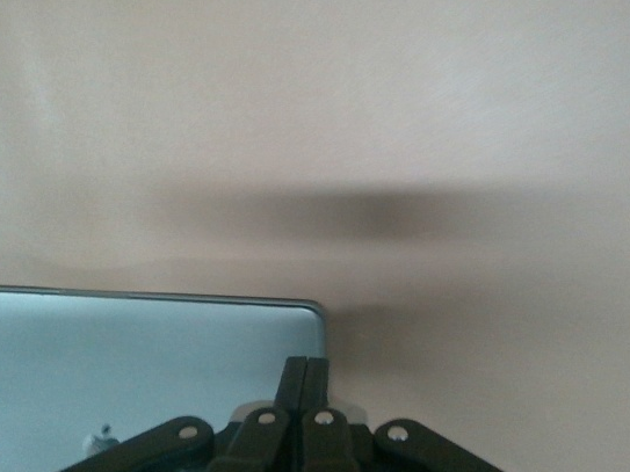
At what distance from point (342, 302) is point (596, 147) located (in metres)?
0.157

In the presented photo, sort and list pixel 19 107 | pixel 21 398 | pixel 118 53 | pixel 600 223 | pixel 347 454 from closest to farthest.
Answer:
pixel 347 454 → pixel 600 223 → pixel 118 53 → pixel 19 107 → pixel 21 398

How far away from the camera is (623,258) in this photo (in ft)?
0.728

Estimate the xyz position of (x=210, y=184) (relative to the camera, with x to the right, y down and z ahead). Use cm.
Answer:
(-6.2, -3.1, 27.0)

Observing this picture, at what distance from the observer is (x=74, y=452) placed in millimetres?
316

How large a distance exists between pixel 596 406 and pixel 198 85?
287mm

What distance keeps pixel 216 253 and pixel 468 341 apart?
0.156 m

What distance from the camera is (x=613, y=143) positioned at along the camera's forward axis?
21.4 cm

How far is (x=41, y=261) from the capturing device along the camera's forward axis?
1.015 feet

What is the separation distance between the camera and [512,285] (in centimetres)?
23.8

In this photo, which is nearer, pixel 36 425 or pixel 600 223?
pixel 600 223

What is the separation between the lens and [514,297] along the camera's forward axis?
239 mm

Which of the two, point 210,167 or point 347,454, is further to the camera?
point 210,167

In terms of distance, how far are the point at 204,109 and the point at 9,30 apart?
5.46 inches

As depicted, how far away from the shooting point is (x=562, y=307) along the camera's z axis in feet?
0.766

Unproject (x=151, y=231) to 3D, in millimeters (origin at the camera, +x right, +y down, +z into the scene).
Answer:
(-102, -3, 285)

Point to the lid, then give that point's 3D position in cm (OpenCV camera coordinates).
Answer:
(138, 361), at (-11.1, 7.9, 29.0)

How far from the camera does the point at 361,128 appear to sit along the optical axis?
243mm
